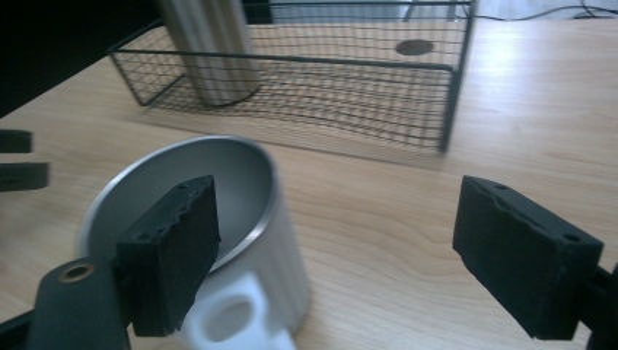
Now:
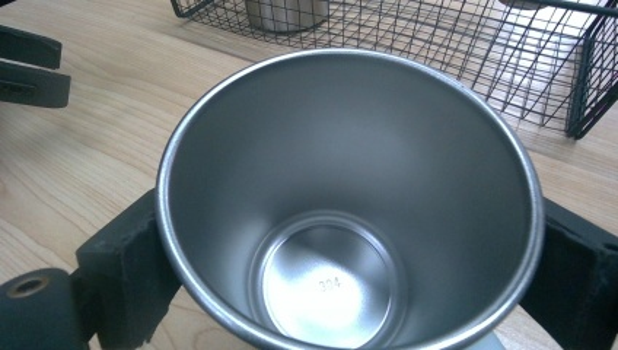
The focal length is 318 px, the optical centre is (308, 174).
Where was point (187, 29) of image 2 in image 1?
[149, 115]
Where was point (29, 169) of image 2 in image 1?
[23, 248]
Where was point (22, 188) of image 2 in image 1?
[17, 264]
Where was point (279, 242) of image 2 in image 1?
hidden
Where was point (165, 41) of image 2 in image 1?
[131, 127]
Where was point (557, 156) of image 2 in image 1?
[430, 167]
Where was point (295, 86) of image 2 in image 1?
[189, 155]
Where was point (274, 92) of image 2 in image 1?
[176, 161]
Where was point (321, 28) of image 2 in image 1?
[255, 97]
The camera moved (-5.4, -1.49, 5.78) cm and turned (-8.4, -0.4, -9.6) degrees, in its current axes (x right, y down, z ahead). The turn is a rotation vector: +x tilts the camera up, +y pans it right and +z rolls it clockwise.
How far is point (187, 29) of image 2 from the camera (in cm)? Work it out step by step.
Match in image 1: (149, 115)
Lens distortion: small
Corrected for the turn = (149, 115) rotated by (8.4, 0.4, 9.6) degrees = (161, 38)
Shift in x = 161 − 187 = -26 px
Pixels from centre = 161 − 308 = -147 px
Depth = (focal length × move right − pixels from centre × move ahead) ÷ shift = (318 × (-5.4) − (-147) × 5.78) ÷ (-26) = (-1717.2 − (-849.66)) ÷ (-26) = -867.54 ÷ (-26) = 33.4 cm
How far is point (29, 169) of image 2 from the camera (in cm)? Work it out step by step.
Match in image 1: (23, 248)
Lens distortion: small
Corrected for the turn = (23, 248) rotated by (8.4, 0.4, 9.6) degrees = (26, 153)
Shift in y = 153 − 169 = -16 px
Pixels from centre = 153 − 174 = -21 px
Depth = (focal length × move down − pixels from centre × move ahead) ÷ shift = (318 × (-1.49) − (-21) × 5.78) ÷ (-16) = (-473.82 − (-121.38)) ÷ (-16) = -352.44 ÷ (-16) = 22.0 cm
